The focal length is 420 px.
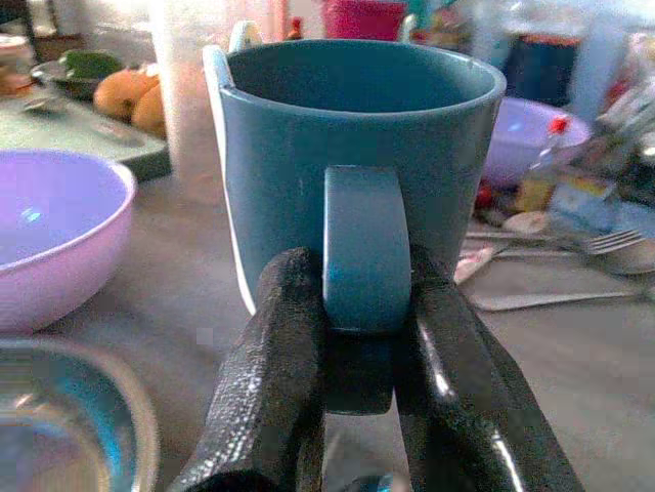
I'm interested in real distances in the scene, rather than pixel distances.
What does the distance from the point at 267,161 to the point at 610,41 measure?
0.48 meters

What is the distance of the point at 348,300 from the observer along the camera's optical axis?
0.07m

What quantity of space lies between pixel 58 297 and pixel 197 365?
2.59 inches

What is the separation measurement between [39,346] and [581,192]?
38.5 centimetres

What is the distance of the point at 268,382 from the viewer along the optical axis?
5.5cm

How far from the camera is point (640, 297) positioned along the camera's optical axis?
0.26 meters

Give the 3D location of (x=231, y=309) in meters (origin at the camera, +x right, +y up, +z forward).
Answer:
(-0.052, -0.037, 0.222)

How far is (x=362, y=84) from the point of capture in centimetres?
15.1

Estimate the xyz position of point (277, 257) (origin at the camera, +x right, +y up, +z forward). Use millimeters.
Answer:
(-11, -4, 92)

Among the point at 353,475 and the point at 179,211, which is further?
the point at 179,211

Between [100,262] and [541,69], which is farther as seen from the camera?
[541,69]

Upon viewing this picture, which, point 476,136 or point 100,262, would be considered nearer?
point 476,136

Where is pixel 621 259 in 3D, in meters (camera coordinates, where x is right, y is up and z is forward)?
(0.203, -0.014, 0.283)

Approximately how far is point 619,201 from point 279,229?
35.6 cm

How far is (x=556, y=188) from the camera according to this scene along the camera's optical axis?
0.34 meters

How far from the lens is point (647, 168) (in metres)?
0.35

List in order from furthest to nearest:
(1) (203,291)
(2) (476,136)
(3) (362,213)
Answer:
(1) (203,291) → (2) (476,136) → (3) (362,213)

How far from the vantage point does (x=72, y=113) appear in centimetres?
44.9

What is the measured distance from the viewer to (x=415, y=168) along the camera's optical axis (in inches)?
3.35

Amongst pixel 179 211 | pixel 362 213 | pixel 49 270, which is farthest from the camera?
pixel 179 211

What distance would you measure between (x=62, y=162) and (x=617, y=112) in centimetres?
47.2

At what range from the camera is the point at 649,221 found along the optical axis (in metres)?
0.32

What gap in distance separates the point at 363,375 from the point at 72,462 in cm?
12.9
